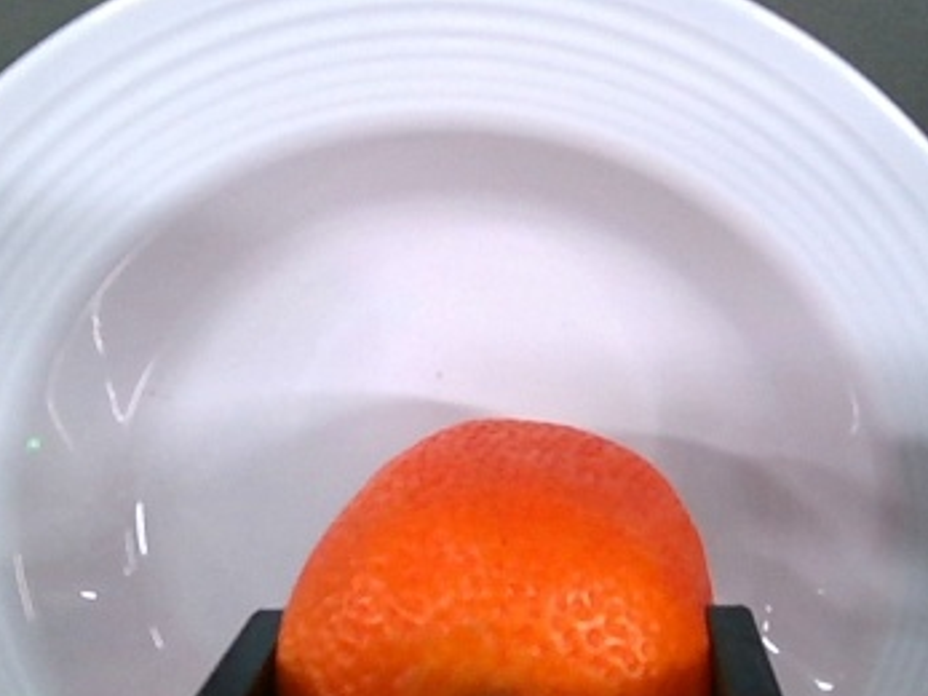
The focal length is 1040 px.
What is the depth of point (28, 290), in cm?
18.0
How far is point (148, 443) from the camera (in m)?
0.197
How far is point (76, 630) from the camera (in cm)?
20.0
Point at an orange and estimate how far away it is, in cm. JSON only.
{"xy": [501, 659], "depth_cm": 12.7}
